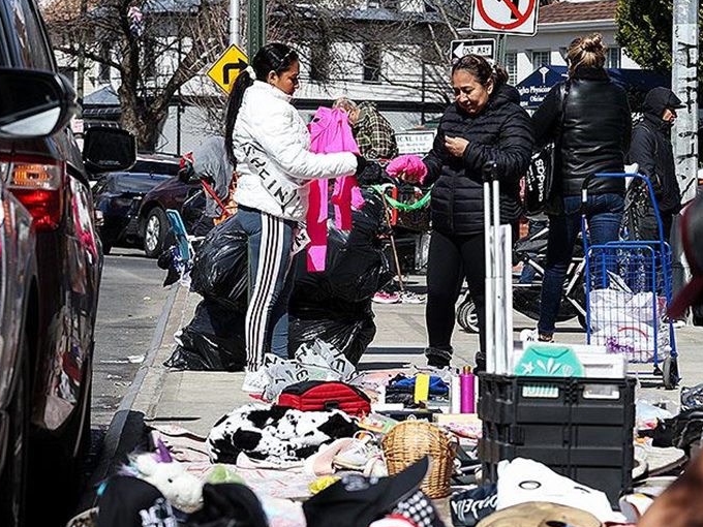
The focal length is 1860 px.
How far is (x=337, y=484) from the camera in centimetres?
476

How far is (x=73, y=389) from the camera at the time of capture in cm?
691

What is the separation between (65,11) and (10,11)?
1905 inches

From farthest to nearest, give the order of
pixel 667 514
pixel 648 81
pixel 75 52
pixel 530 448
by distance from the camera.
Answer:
pixel 75 52
pixel 648 81
pixel 530 448
pixel 667 514

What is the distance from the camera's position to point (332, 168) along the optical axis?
34.1 ft

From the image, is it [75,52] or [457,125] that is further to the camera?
[75,52]

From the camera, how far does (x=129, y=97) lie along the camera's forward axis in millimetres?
57343

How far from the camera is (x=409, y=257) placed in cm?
2204

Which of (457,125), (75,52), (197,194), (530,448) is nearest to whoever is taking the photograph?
(530,448)

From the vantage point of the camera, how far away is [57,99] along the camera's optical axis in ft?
17.7

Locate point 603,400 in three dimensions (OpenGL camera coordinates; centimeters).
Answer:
(92, -50, -677)

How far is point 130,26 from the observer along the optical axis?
178 feet

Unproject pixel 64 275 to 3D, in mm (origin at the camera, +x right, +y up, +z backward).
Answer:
(-994, -41, -6489)

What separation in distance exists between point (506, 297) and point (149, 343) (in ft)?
26.3

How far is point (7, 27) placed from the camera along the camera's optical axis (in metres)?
6.60

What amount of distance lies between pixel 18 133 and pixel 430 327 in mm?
5903

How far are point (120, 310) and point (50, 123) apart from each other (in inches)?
531

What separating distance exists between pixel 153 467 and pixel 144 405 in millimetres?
4904

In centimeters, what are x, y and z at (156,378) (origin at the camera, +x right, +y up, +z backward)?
(-119, -71, -1142)

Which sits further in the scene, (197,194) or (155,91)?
(155,91)

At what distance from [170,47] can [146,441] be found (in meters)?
50.2

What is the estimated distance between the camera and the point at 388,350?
527 inches

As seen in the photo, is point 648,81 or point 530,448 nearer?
point 530,448
